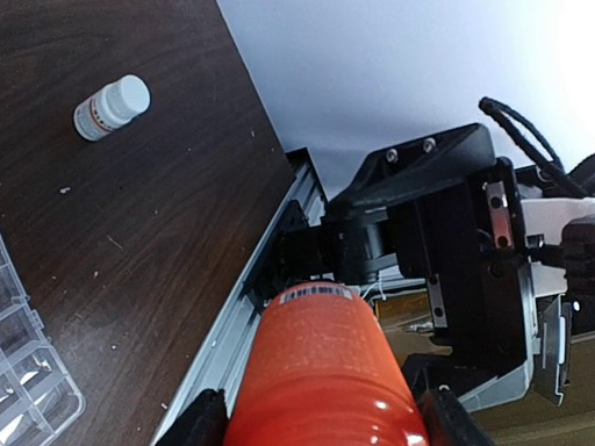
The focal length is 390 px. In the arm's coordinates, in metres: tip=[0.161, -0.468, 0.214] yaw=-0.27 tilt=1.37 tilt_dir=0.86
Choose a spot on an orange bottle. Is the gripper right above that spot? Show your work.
Orange bottle: at (327, 407)
Spot straight below the gripper: (11, 390)
Gap right in the image ≈ -0.019 m (measured parallel to the ground, though from here the point appears right of the landing spot)
Gap up in the image ≈ -0.002 m
Image right, in the arm's axes = (cos(yaw), sin(yaw)) = (cos(-0.27), sin(-0.27)) = (0.964, -0.267)
Image up, in the arm's axes = (-sin(yaw), cos(yaw)) = (0.267, 0.964)
Move = gap right × image right + gap up × image up = -0.019 × (0.964, -0.267) + (-0.002) × (0.267, 0.964) = (-0.019, 0.003) m
Target = tip + move = (0.161, -0.468) + (-0.019, 0.003) = (0.142, -0.465) m
Distance to move = √((-0.019)² + 0.003²) = 0.019 m
Lined up (within 0.02 m)? 0.019 < 0.02, so yes
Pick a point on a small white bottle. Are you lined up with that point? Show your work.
Small white bottle: at (122, 100)
Spot straight below the gripper: (11, 390)
Gap right in the image ≈ -0.028 m (measured parallel to the ground, though from here the point appears right of the landing spot)
Gap up in the image ≈ 0.188 m
Image right, in the arm's axes = (cos(yaw), sin(yaw)) = (cos(-0.27), sin(-0.27)) = (0.964, -0.267)
Image up, in the arm's axes = (-sin(yaw), cos(yaw)) = (0.267, 0.964)
Move = gap right × image right + gap up × image up = -0.028 × (0.964, -0.267) + 0.188 × (0.267, 0.964) = (0.023, 0.189) m
Target = tip + move = (0.161, -0.468) + (0.023, 0.189) = (0.184, -0.279) m
Distance to move = √(0.023² + 0.189²) = 0.190 m
Lined up (within 0.02 m)? 0.190 ≥ 0.02, so no
